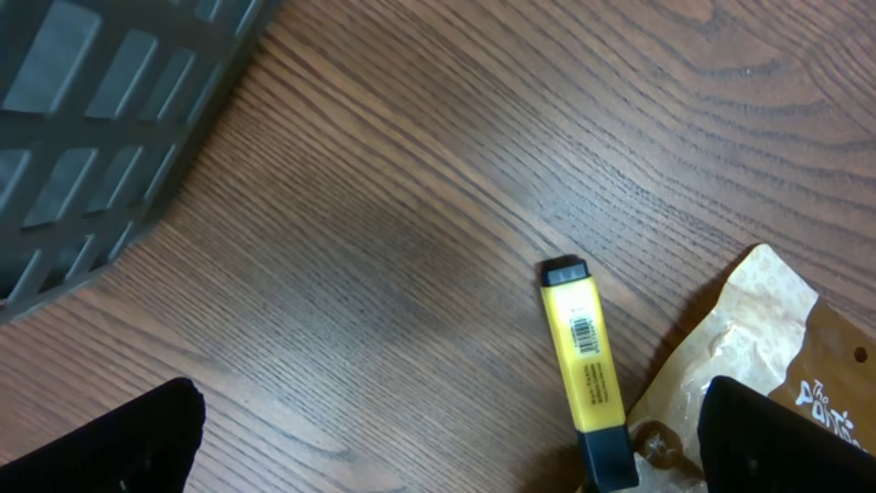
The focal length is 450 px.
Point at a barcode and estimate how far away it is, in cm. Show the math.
Pixel: (582, 323)
Edges: (580, 318), (589, 354)
Size in the image = √((589 − 580)² + (354 − 318)²) = 37 px
Physical size ≈ 1.8 cm
Depth = focal length × physical size ÷ size in the image = 450 × 1.8 ÷ 37 = 21.9 cm
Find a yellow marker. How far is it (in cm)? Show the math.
Pixel: (570, 295)
Edges: (563, 380), (614, 368)
Size in the image = √((614 − 563)² + (380 − 368)²) = 52 px
Physical size ≈ 2.5 cm
Depth = focal length × physical size ÷ size in the image = 450 × 2.5 ÷ 52 = 21.6 cm
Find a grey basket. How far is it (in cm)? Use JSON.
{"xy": [123, 67], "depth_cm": 11.6}
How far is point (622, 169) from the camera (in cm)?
21.3
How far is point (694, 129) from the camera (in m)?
0.209
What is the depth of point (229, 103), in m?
0.211
